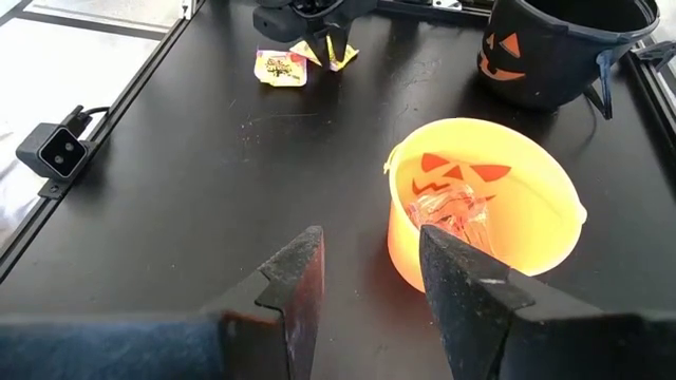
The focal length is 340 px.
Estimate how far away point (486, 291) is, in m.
0.07
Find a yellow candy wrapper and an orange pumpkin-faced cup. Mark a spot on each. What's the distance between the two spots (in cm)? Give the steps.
Yellow candy wrapper: at (280, 70), depth ≈ 48.5 cm
Orange pumpkin-faced cup: at (463, 151), depth ≈ 32.6 cm
Difference in the image plane ≈ 24.0 cm
Depth difference = 48.5 - 32.6 = 15.9 cm
Total distance = sqrt(difference in the image plane^2 + depth difference^2) = sqrt(24.0^2 + 15.9^2) = 28.8 cm
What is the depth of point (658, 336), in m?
0.04
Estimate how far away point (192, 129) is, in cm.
42.8
